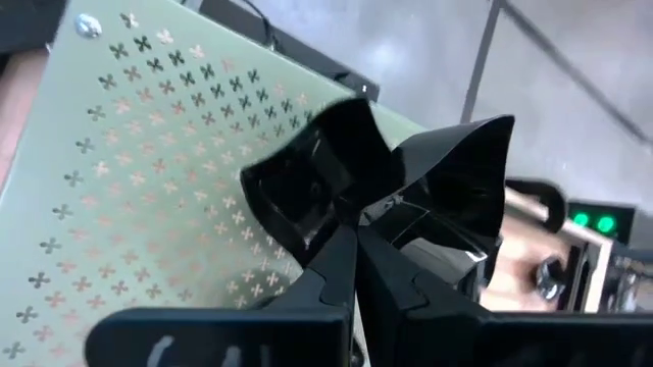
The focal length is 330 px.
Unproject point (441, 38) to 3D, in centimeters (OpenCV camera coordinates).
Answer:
(57.4, -75.8, 167.6)

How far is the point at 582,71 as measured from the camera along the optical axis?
2409mm

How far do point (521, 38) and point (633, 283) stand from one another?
1.910 meters

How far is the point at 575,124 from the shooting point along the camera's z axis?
2.411 metres

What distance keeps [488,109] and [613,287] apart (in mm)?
1586

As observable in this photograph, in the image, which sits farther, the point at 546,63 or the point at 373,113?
the point at 546,63

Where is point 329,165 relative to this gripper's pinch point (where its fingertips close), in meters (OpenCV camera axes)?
(-0.010, -0.031, 0.080)

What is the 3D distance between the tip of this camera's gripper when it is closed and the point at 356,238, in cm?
1.6

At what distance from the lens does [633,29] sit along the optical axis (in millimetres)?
2697

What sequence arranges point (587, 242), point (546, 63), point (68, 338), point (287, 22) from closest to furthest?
point (68, 338) < point (587, 242) < point (287, 22) < point (546, 63)

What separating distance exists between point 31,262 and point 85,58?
3.79 inches

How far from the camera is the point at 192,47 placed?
0.570ft

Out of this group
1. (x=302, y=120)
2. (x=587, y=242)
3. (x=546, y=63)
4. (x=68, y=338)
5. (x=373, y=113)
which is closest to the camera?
(x=68, y=338)

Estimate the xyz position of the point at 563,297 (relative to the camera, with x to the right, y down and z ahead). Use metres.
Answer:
(0.491, 0.231, 0.683)

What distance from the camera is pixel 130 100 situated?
16.3cm

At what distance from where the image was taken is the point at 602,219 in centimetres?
188.1

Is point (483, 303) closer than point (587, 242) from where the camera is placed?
Yes

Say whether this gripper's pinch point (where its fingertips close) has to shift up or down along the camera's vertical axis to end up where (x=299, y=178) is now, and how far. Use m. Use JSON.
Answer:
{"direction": "up", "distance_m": 0.023}

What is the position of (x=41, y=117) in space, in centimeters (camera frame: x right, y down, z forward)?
(-12.8, -3.1, 14.6)

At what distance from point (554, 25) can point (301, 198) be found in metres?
2.743

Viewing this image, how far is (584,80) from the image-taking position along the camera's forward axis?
2425 millimetres

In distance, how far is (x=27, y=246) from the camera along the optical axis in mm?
146

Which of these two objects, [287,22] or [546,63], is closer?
[287,22]

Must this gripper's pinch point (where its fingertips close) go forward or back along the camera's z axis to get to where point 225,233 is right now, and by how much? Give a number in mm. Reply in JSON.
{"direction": "forward", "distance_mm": 81}

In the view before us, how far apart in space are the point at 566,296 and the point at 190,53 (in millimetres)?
820

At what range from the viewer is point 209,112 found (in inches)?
7.16
